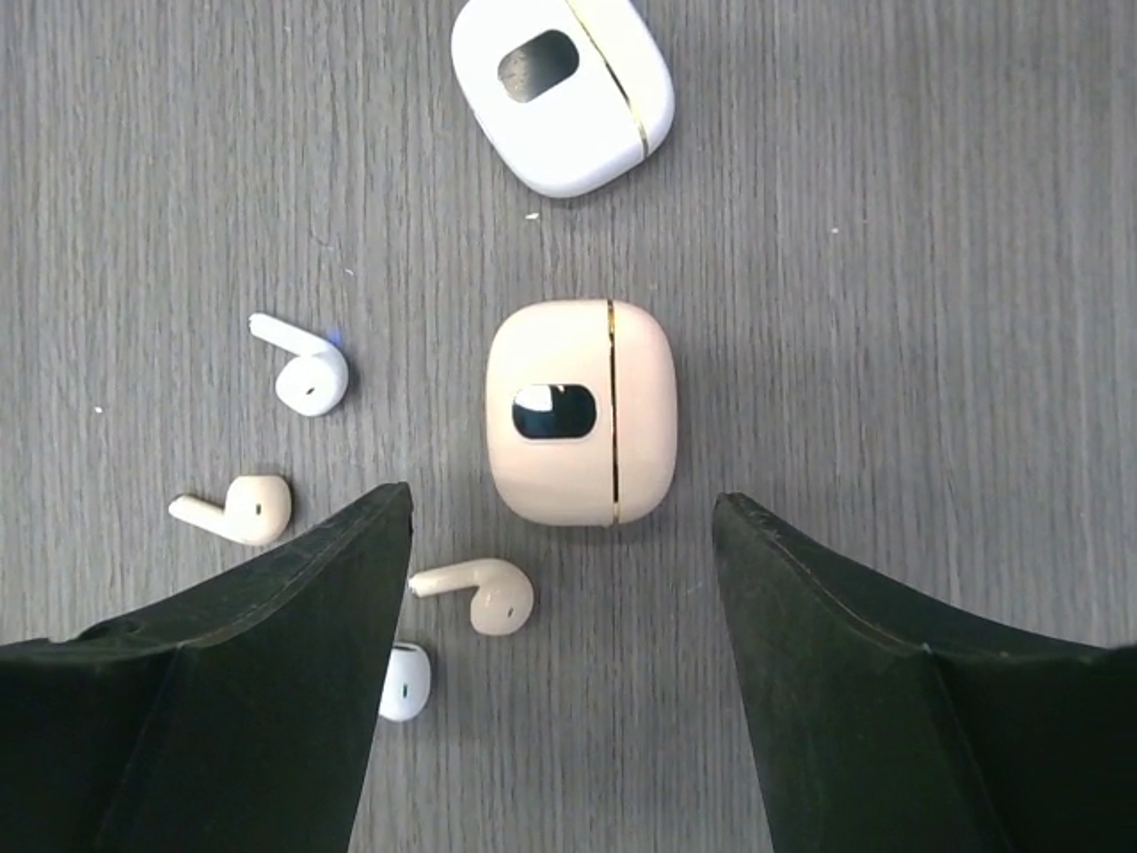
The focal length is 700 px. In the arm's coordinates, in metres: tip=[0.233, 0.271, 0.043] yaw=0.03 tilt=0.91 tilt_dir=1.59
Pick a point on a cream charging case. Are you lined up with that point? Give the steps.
Cream charging case: pixel (581, 409)
Spot straight below the gripper: (558, 506)
Error right in the image ≈ 0.005 m
Error up in the image ≈ 0.022 m
Image right, in the arm's axes = (cos(yaw), sin(yaw)) = (cos(0.03), sin(0.03)) = (1.000, 0.030)
Image up, in the arm's axes = (-sin(yaw), cos(yaw)) = (-0.030, 1.000)
Move = error right × image right + error up × image up = 0.005 × (1.000, 0.030) + 0.022 × (-0.030, 1.000) = (0.004, 0.022) m
New position = tip + move = (0.233, 0.271) + (0.004, 0.022) = (0.237, 0.293) m
Length of the move = √(0.004² + 0.022²) = 0.022 m
Lined up (within 0.02 m)? 0.022 ≥ 0.02, so no
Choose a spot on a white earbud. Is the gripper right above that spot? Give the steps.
White earbud: pixel (313, 381)
Spot straight below the gripper: (558, 506)
Error right in the image ≈ -0.059 m
Error up in the image ≈ 0.029 m
Image right, in the arm's axes = (cos(yaw), sin(yaw)) = (cos(0.03), sin(0.03)) = (1.000, 0.030)
Image up, in the arm's axes = (-sin(yaw), cos(yaw)) = (-0.030, 1.000)
Move = error right × image right + error up × image up = -0.059 × (1.000, 0.030) + 0.029 × (-0.030, 1.000) = (-0.060, 0.027) m
New position = tip + move = (0.233, 0.271) + (-0.060, 0.027) = (0.173, 0.298) m
Length of the move = √((-0.060)² + 0.027²) = 0.066 m
Lined up (within 0.02 m)? 0.066 ≥ 0.02, so no
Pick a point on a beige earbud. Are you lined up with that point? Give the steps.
Beige earbud: pixel (254, 516)
Spot straight below the gripper: (558, 506)
Error right in the image ≈ -0.074 m
Error up in the image ≈ -0.004 m
Image right, in the arm's axes = (cos(yaw), sin(yaw)) = (cos(0.03), sin(0.03)) = (1.000, 0.030)
Image up, in the arm's axes = (-sin(yaw), cos(yaw)) = (-0.030, 1.000)
Move = error right × image right + error up × image up = -0.074 × (1.000, 0.030) + (-0.004) × (-0.030, 1.000) = (-0.074, -0.006) m
New position = tip + move = (0.233, 0.271) + (-0.074, -0.006) = (0.159, 0.265) m
Length of the move = √((-0.074)² + (-0.006)²) = 0.074 m
Lined up (within 0.02 m)? 0.074 ≥ 0.02, so no
